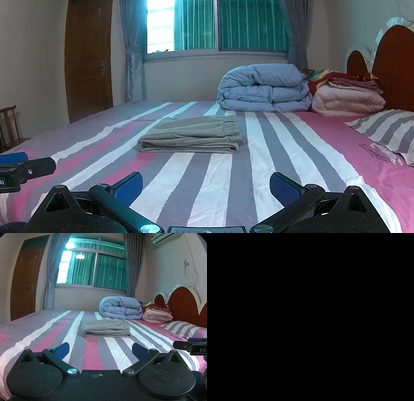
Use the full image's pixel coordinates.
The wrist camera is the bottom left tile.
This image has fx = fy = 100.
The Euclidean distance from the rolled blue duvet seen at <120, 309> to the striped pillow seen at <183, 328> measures 0.760 meters.
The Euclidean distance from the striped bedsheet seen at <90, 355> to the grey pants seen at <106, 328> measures 0.235 meters.
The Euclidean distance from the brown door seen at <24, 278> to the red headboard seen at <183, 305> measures 2.963 meters.
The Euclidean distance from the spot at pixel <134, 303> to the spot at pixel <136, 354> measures 1.090 meters.
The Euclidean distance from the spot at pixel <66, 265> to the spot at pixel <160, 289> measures 1.995 meters.
